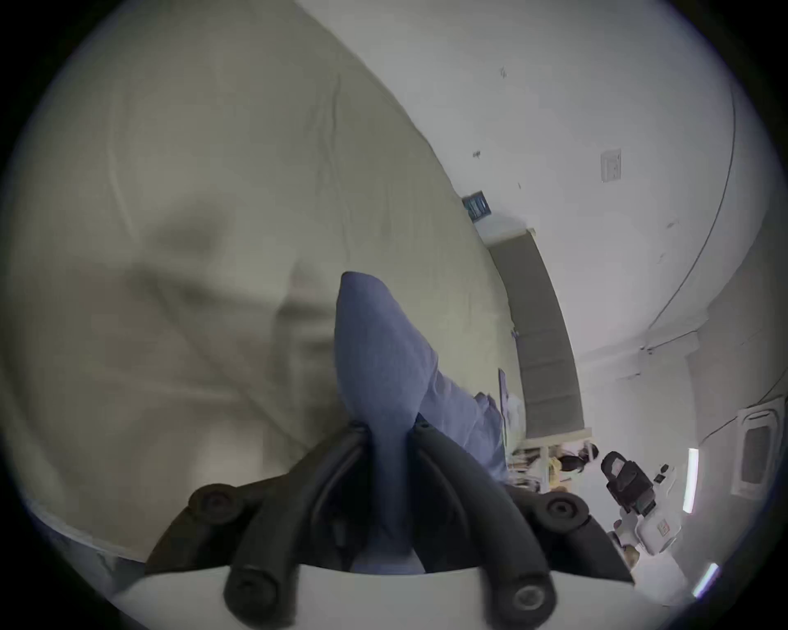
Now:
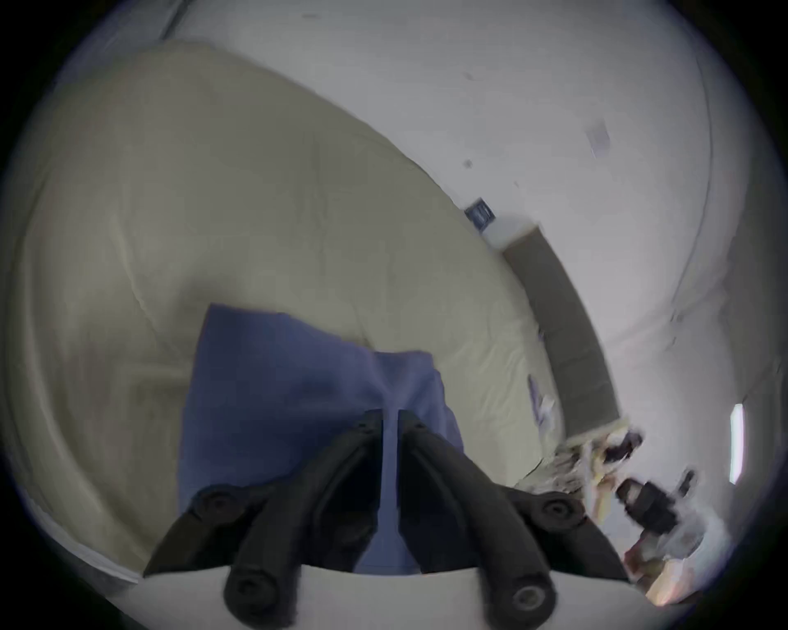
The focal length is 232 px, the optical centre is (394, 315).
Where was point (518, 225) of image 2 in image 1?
[511, 226]
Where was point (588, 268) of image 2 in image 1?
[570, 283]
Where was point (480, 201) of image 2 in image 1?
[480, 193]
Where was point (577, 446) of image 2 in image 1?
[537, 448]
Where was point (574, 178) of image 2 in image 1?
[577, 194]
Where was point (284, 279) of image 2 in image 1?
[277, 188]
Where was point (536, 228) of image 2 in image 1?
[528, 233]
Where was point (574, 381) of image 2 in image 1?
[540, 386]
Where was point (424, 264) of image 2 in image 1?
[419, 228]
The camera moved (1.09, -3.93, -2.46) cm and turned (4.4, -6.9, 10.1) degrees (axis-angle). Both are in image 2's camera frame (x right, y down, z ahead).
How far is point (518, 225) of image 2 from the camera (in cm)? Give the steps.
In image 1: (511, 226)
Lens distortion: too large to triangulate
Depth by eye ≈ 126.6 cm
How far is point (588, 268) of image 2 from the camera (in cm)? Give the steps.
In image 1: (570, 283)
Lens distortion: too large to triangulate
Depth by eye ≈ 161.2 cm
